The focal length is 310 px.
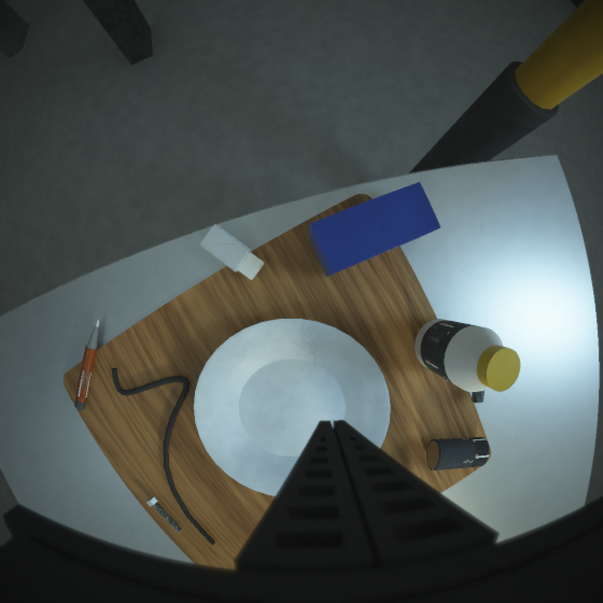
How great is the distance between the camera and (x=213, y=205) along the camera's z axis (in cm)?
100.5

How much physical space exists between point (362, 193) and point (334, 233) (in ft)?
0.26

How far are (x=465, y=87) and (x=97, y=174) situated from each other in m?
1.57

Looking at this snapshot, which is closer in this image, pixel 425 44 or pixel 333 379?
pixel 333 379

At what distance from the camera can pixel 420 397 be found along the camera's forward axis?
0.937 ft

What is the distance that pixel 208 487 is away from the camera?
0.29 m

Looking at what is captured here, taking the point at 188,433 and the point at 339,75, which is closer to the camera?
the point at 188,433

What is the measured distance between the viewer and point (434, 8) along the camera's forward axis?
0.97 metres

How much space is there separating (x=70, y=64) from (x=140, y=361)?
181.0 centimetres

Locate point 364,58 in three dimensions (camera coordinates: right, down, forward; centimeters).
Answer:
(25.6, -98.7, 98.8)

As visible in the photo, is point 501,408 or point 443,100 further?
point 443,100

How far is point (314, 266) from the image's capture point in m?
0.28

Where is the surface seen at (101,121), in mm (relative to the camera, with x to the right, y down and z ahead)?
(-854, -771, 991)

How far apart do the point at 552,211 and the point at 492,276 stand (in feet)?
0.44

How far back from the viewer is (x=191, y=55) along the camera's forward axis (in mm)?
984

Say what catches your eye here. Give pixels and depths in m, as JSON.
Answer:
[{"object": "bolt", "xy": [163, 513], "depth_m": 0.281}, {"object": "bottle", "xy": [467, 355], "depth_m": 0.195}, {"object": "battery", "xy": [457, 453], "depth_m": 0.256}, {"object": "plate", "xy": [284, 396], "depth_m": 0.281}, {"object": "block", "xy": [372, 228], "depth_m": 0.231}, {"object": "marker", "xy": [86, 369], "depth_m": 0.271}]

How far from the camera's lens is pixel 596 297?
1.02 metres

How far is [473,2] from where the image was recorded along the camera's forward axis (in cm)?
97.1
